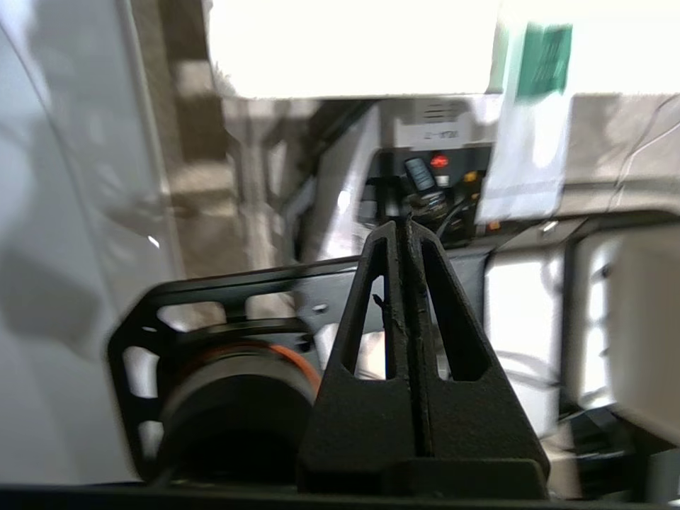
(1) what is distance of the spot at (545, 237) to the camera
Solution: It's about 30.5cm away.
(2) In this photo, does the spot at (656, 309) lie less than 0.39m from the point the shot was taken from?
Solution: yes
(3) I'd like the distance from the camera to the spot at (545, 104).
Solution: The depth is 20.6cm.
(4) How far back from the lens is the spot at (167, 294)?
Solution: Roughly 27.6cm from the viewpoint.
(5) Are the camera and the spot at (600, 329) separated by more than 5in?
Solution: yes
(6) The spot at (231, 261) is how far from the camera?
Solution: Its depth is about 50.3cm.
